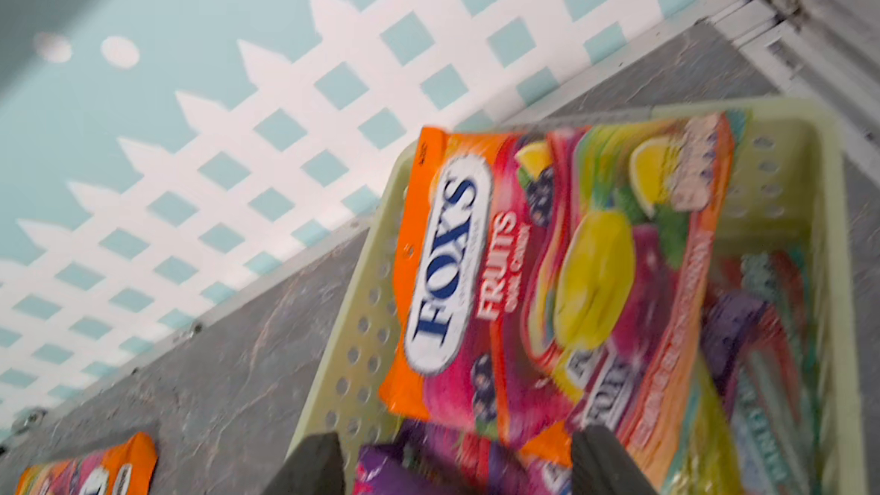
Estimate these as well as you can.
<question>Can you tell me whether the orange candy bag at [548, 286] is within 0.2 m of the gripper's fingertips in a straight line? Yes or no?</question>
<answer>yes</answer>
<question>To put the orange candy bag at [548, 286] where the pale yellow-green basket at [362, 310] is, should it go right or left in the photo?</question>
<answer>left</answer>
<question>Is advancing the gripper 0.3 m too little to take its fingertips up to the pale yellow-green basket at [362, 310]? Yes or no?</question>
<answer>no</answer>
